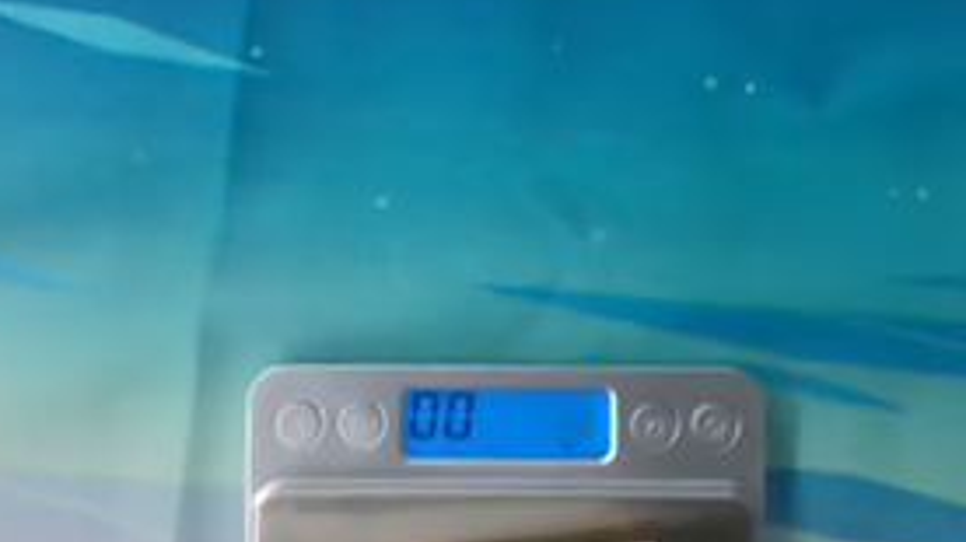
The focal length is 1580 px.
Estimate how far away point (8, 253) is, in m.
0.327
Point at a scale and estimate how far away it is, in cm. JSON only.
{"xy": [425, 463], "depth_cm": 31.9}
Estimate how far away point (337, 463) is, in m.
0.319
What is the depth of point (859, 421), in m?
0.330
